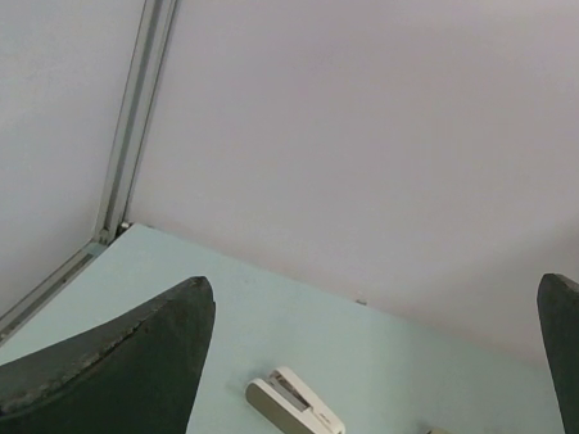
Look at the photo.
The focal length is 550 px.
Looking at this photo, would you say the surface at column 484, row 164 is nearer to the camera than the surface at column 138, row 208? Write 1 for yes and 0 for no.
1

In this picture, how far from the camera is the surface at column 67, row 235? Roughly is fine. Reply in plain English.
Roughly 29 inches from the viewpoint.

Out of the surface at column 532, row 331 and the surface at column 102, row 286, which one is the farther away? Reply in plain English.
Looks like the surface at column 532, row 331.

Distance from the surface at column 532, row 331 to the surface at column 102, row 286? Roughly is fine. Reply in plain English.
Close to 23 inches.

